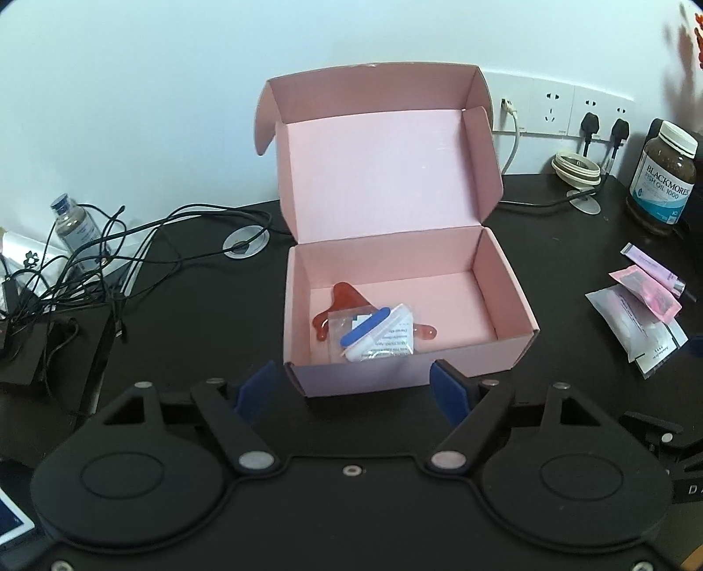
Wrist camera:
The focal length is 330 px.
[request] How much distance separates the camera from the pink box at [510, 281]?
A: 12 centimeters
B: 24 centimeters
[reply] B
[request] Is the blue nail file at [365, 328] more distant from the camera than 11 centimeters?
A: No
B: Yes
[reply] B
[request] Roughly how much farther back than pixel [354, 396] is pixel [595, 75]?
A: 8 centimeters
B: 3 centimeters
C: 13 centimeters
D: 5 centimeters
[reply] A
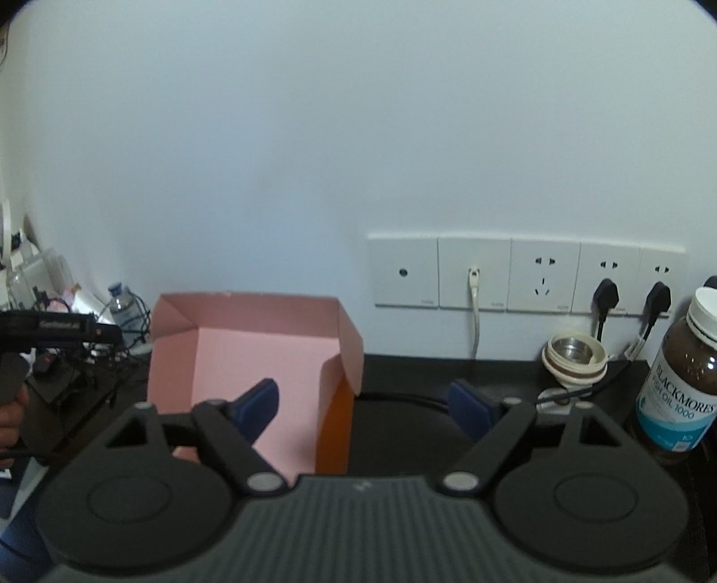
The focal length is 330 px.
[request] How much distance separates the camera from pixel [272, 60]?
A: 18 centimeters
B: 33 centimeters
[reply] B
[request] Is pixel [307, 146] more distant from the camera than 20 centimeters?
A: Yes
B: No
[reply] A
